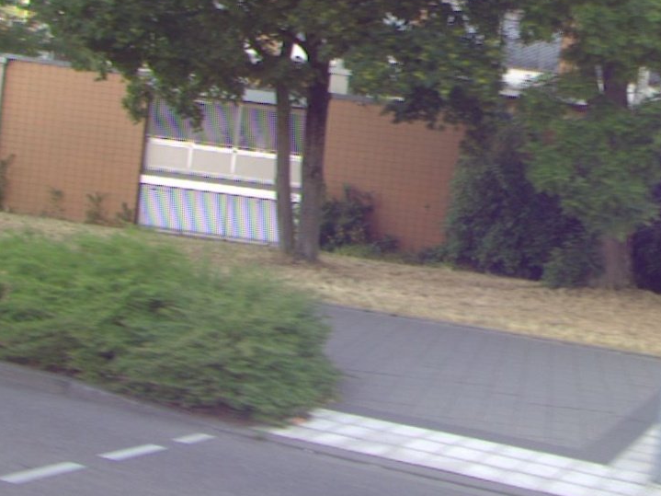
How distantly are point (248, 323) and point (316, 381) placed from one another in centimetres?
104

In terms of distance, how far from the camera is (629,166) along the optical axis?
12.9 m

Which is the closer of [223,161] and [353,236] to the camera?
[353,236]

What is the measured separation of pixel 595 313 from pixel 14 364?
990 centimetres

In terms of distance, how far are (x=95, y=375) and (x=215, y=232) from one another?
2291 centimetres

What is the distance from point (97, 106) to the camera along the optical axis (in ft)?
104

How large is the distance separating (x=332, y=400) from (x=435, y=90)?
19.3 feet

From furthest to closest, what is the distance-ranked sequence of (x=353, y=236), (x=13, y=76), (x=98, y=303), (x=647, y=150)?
(x=13, y=76) > (x=353, y=236) > (x=647, y=150) > (x=98, y=303)

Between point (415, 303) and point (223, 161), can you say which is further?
point (223, 161)

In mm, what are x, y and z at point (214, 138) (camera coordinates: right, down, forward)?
(-3497, -3330, 30636)

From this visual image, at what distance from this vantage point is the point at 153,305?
8304 millimetres

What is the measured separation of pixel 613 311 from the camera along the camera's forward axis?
1606 centimetres

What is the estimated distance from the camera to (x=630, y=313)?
15.8 meters

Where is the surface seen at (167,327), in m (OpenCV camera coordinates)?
(-1.24, 0.61, 7.73)

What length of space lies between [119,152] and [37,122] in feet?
9.45

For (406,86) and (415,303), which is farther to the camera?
(415,303)

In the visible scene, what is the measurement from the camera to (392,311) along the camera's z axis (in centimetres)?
1404

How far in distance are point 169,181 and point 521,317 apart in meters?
18.9

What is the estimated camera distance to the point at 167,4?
18.7 meters

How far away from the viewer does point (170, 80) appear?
58.1 ft

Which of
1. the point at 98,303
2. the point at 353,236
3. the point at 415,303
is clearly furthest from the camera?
the point at 353,236

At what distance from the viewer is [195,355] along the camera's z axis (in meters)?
7.25

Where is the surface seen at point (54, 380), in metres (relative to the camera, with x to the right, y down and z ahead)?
(-2.10, 1.01, 7.86)
